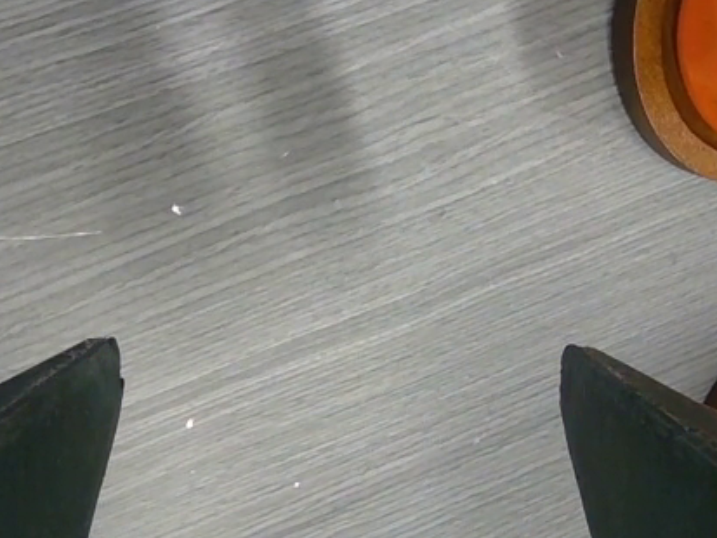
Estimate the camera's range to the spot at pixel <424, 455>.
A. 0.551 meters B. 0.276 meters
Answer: B.
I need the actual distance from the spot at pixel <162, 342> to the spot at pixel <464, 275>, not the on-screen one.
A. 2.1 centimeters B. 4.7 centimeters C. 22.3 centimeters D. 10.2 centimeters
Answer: D.
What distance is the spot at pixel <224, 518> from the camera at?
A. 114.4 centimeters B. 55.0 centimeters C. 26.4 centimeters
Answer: C.
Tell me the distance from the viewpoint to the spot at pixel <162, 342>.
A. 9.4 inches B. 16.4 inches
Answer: A.
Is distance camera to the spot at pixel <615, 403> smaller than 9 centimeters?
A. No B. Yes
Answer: A.
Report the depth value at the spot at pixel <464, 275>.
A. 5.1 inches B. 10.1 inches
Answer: B.
